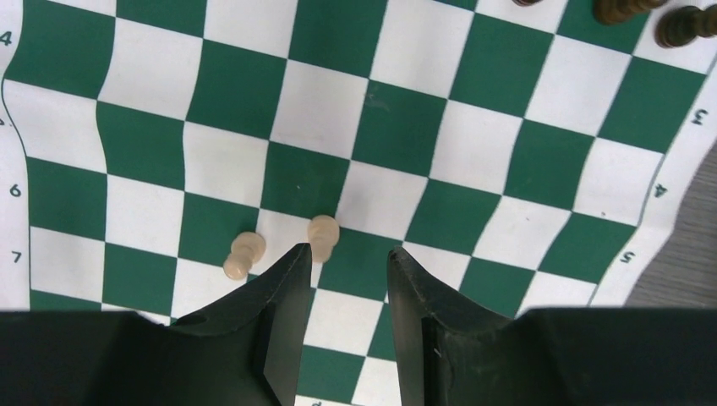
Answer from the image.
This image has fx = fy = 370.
Operator: Point (436, 211) is how far from point (480, 210)? Measure in cm. A rough figure will do. Leave out the unit.
Robot: 2
Operator: Checking: how far is point (42, 184) from point (198, 157)? Measure in cm. A rough figure will do. Leave out the unit.
Robot: 8
Operator: How far away does point (42, 184) sit from the point where this was shot? Measure in cm. A rough figure will do. Leave out the unit.
Robot: 17
Operator: quick q: point (436, 211) under 43 centimetres from the cam? Reply YES or NO.
Robot: YES.
Operator: At what distance from the camera does point (533, 243) appear? Measure in cm. A rough figure will do. Leave out the unit.
Robot: 19
Operator: How far does the camera sit from point (372, 387)? Measure in cm. A rough figure will do. Leave out the unit.
Robot: 22
Operator: Taking depth into account, what's the distance between point (221, 157) and point (533, 243)? Measure in cm. A rough figure will do. Leave out the unit.
Robot: 16
